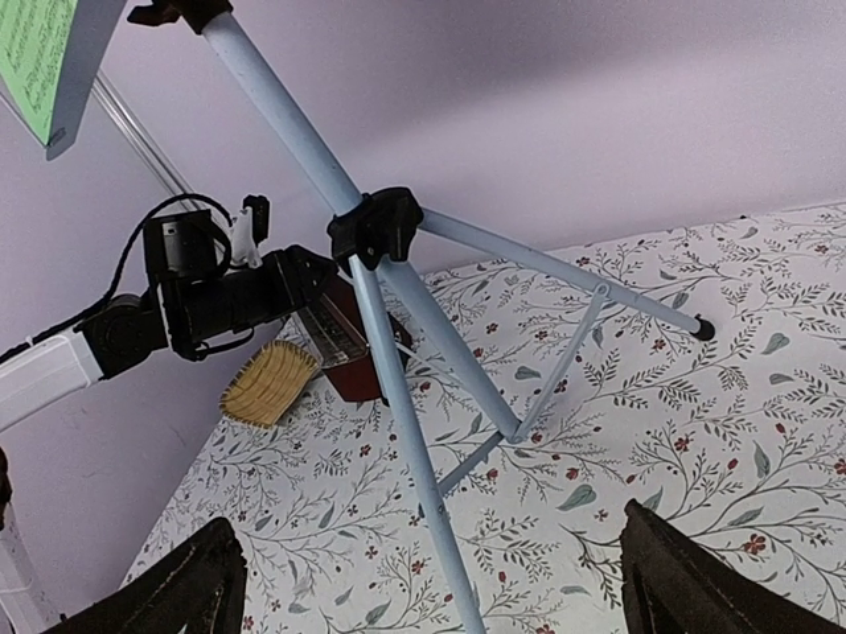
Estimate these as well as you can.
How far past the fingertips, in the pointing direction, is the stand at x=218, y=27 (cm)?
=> about 16.2 centimeters
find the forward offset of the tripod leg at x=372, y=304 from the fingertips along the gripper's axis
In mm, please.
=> about 158 millimeters
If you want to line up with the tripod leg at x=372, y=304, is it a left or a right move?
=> left
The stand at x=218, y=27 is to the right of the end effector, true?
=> no
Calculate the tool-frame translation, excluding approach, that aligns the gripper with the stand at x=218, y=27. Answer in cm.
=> 10.5 centimeters left, 14.2 centimeters up
